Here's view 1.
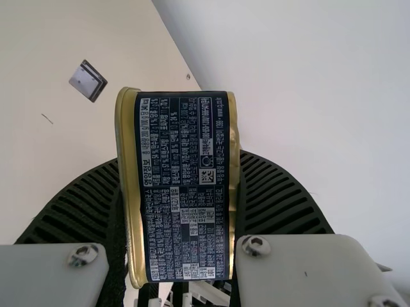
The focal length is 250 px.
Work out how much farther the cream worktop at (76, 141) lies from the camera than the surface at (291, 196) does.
Roughly 37.2 centimetres farther from the camera.

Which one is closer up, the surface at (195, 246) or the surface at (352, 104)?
It's the surface at (195, 246).

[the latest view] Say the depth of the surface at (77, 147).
About 47.2 centimetres from the camera.

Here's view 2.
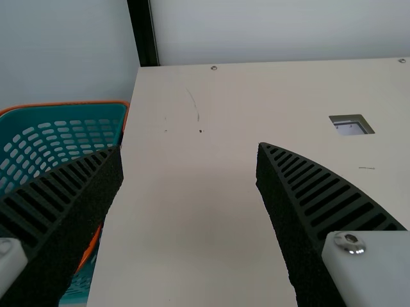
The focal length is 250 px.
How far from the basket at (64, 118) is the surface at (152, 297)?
Estimated: 46.6 centimetres.

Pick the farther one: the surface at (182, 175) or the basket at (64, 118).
The basket at (64, 118), it's more distant.

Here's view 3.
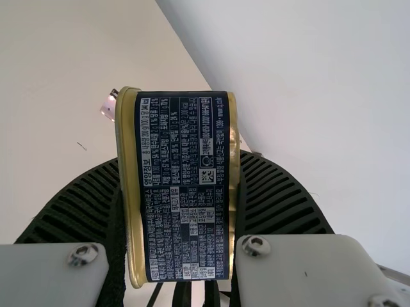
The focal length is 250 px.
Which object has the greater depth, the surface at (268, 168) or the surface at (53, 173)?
The surface at (53, 173) is further away.

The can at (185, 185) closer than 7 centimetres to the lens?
No.

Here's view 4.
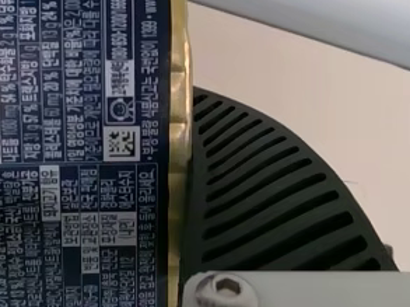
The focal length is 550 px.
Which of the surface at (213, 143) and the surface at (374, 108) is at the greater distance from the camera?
That would be the surface at (374, 108).

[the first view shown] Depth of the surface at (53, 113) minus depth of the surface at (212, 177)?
Approximately 31.9 centimetres.

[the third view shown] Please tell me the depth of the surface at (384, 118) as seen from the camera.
Roughly 57.7 centimetres from the viewpoint.

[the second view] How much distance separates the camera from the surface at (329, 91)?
About 50.1 centimetres from the camera.

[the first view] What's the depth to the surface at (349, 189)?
88.6 centimetres from the camera.

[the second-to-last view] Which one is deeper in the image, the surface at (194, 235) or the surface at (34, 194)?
Probably the surface at (34, 194).

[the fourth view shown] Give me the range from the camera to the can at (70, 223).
It's 10.3 centimetres away.

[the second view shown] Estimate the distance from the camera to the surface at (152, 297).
Somewhere near 26.4 centimetres.

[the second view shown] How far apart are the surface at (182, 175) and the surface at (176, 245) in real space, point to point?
They're about 10.2 centimetres apart.

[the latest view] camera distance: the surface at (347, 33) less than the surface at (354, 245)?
No.

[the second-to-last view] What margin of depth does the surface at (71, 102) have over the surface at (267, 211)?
Just about 32.8 centimetres.

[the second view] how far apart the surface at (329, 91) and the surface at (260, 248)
They're about 36.2 centimetres apart.

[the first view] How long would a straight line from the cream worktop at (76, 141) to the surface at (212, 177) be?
Estimated: 44.2 centimetres.

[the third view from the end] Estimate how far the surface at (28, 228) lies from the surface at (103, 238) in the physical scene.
About 25.4 centimetres apart.

